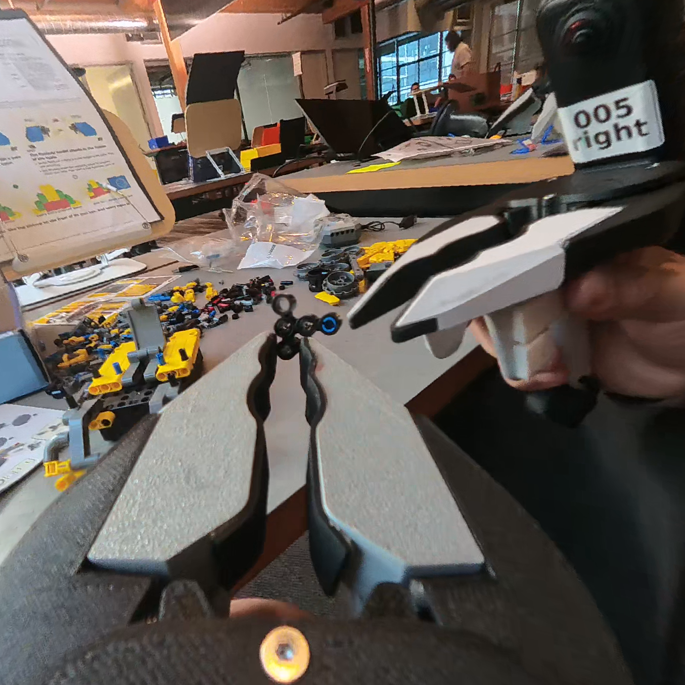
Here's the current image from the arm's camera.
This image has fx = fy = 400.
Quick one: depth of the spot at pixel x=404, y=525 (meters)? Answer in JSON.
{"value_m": 0.070}
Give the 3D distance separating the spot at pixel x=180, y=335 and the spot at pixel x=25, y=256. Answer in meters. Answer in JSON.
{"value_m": 0.381}
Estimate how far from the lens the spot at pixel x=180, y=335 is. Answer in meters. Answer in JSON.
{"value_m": 0.318}
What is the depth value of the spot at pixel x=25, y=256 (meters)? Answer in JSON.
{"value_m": 0.512}
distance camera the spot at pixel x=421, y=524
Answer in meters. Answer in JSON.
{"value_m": 0.070}
